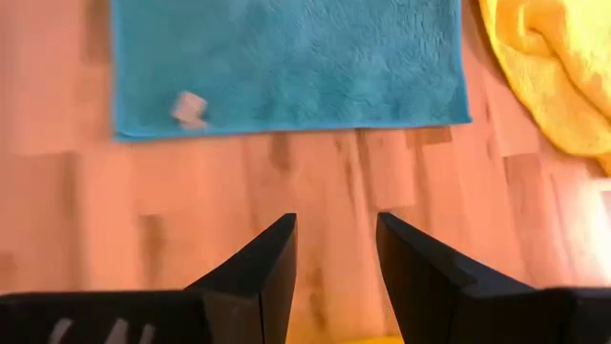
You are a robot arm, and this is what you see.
**Question:** Where in the image do you see a teal towel, and how far from the camera (in meters)?
**Answer:** (285,62), 0.262 m

**Question:** Where in the image do you see the small white tag, and how far from the camera (in meters)?
**Answer:** (189,108), 0.249 m

